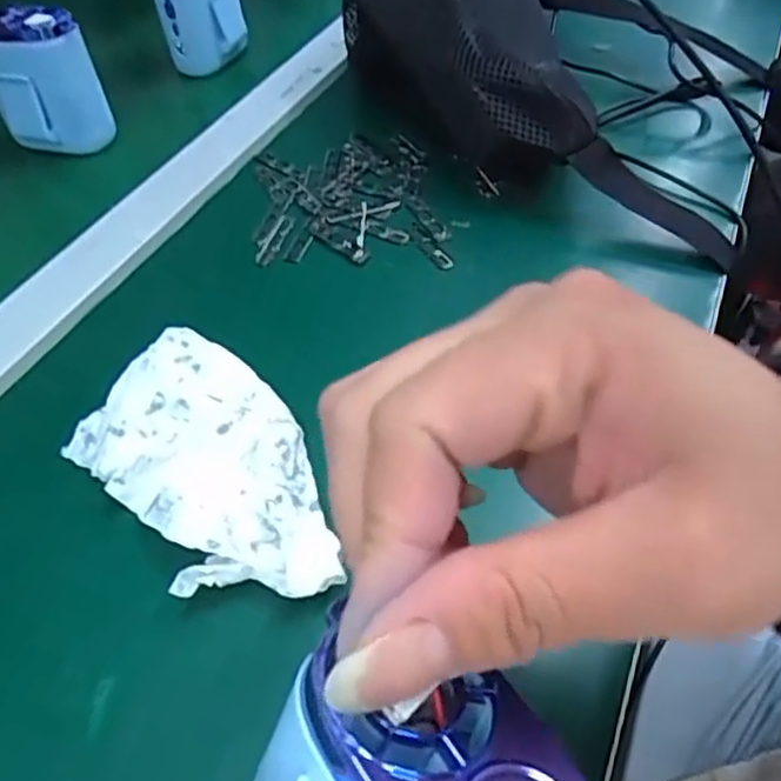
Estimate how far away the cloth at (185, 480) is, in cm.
29.4
